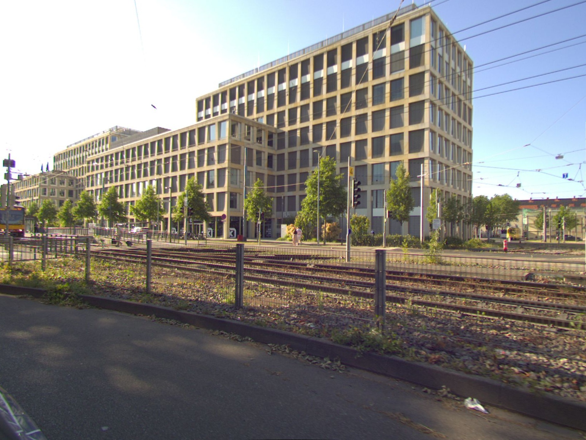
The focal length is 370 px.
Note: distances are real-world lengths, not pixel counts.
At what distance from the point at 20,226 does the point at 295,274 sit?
34107mm

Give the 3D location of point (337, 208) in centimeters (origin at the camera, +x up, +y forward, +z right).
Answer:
(113, 3621, 436)

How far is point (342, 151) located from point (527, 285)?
4770 cm

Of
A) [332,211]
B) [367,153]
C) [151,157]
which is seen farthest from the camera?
[151,157]

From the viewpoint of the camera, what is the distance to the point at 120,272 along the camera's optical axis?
11310 mm

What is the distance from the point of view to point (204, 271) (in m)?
11.8

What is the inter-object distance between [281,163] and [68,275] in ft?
184

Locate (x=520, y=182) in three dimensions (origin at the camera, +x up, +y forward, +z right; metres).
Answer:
(2.97, 30.09, 18.75)

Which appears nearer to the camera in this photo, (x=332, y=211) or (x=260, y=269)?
(x=260, y=269)

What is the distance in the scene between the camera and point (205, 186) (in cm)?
6038

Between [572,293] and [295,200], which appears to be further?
[295,200]

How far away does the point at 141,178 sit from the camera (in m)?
74.5

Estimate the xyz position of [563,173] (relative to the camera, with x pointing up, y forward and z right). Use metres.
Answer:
(3.13, 25.18, 18.62)

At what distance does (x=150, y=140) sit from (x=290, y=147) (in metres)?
29.9

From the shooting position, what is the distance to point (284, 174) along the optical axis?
63415 mm

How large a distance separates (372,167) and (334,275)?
143 feet

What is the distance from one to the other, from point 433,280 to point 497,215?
2043 inches

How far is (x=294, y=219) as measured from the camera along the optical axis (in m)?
57.4

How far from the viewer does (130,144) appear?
257 feet

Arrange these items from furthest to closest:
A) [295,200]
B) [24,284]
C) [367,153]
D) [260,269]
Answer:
[295,200]
[367,153]
[260,269]
[24,284]

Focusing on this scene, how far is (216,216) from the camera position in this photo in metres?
58.8

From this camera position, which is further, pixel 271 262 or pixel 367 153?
pixel 367 153

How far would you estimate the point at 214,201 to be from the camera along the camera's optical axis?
5871 centimetres
